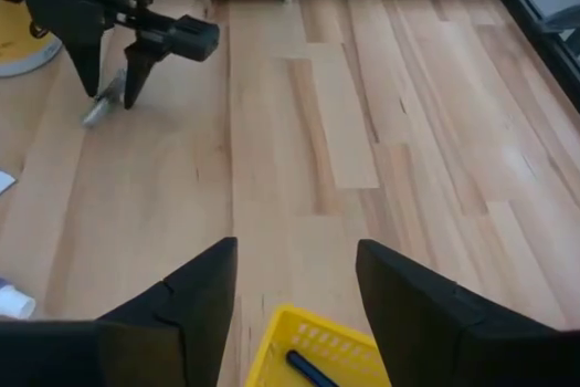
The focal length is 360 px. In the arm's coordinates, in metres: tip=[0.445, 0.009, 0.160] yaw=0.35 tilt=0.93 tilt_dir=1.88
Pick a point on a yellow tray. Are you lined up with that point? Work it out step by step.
Yellow tray: at (320, 348)
Spot straight below the gripper: (278, 333)
Error right in the image ≈ 0.029 m
Error up in the image ≈ -0.005 m
Image right, in the arm's axes = (cos(yaw), sin(yaw)) = (cos(0.35), sin(0.35)) = (0.939, 0.343)
Image up, in the arm's axes = (-sin(yaw), cos(yaw)) = (-0.343, 0.939)
Move = error right × image right + error up × image up = 0.029 × (0.939, 0.343) + (-0.005) × (-0.343, 0.939) = (0.029, 0.005) m
Goal = tip + move = (0.445, 0.009) + (0.029, 0.005) = (0.474, 0.014) m
Length of the move = √(0.029² + 0.005²) = 0.029 m
Lined up (within 0.02 m)? 0.029 ≥ 0.02, so no
